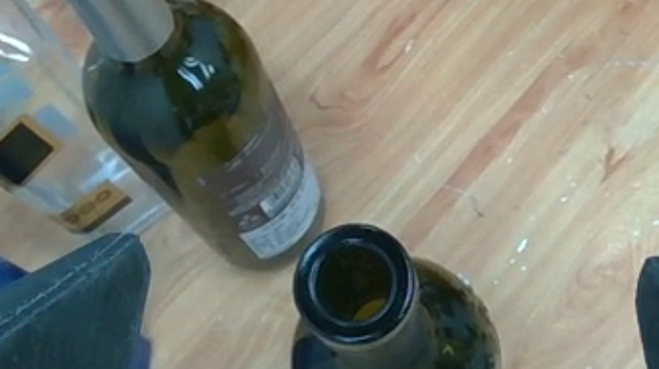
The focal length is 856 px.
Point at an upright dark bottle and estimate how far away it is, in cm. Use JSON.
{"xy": [391, 344], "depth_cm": 20.9}
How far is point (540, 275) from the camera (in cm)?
49.1
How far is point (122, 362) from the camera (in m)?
0.141
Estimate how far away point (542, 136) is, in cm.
52.5
